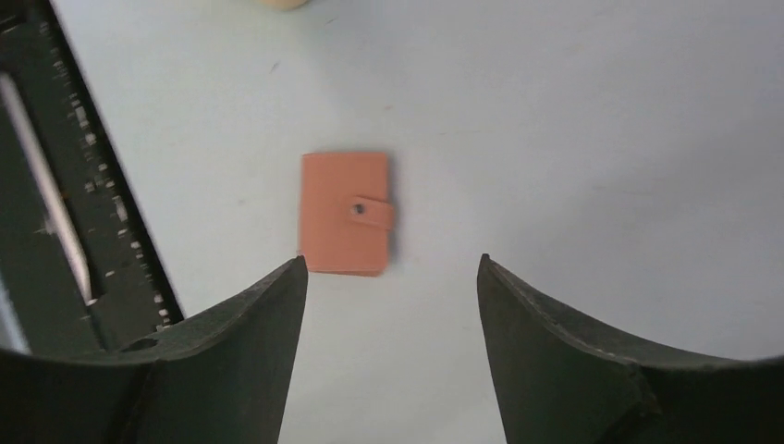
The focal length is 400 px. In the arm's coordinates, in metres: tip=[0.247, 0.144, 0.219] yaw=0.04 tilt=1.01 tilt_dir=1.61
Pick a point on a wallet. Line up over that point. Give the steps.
Wallet: at (347, 212)
Going straight down, the gripper lands at: (391, 268)
Gap right in the image ≈ -0.039 m
Gap up in the image ≈ 0.049 m
Image right, in the arm's axes = (cos(yaw), sin(yaw)) = (cos(0.04), sin(0.04)) = (0.999, 0.040)
Image up, in the arm's axes = (-sin(yaw), cos(yaw)) = (-0.040, 0.999)
Move = gap right × image right + gap up × image up = -0.039 × (0.999, 0.040) + 0.049 × (-0.040, 0.999) = (-0.041, 0.047) m
Goal = tip + move = (0.247, 0.144) + (-0.041, 0.047) = (0.206, 0.191) m
Distance to move = √((-0.041)² + 0.047²) = 0.062 m
Lined up already (within 0.02 m)? 0.062 ≥ 0.02, so no
